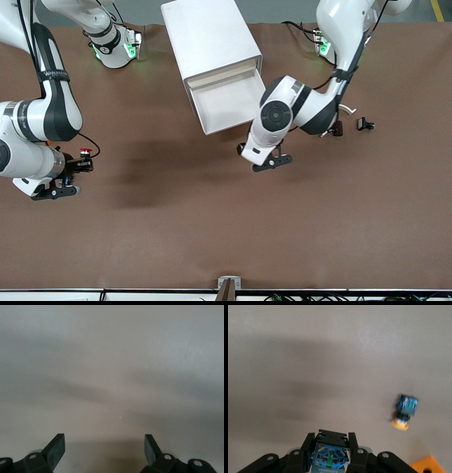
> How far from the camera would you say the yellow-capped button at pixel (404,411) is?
12.3 inches
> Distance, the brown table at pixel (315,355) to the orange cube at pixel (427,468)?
16.0 inches
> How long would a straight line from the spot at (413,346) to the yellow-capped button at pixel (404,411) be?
5.5 inches
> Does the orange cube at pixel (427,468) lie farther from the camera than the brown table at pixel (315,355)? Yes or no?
Yes
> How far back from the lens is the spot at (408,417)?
12.6 inches
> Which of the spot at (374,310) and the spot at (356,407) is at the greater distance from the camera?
The spot at (356,407)
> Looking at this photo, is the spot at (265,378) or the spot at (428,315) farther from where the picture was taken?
The spot at (265,378)
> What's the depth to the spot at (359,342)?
11.5 inches
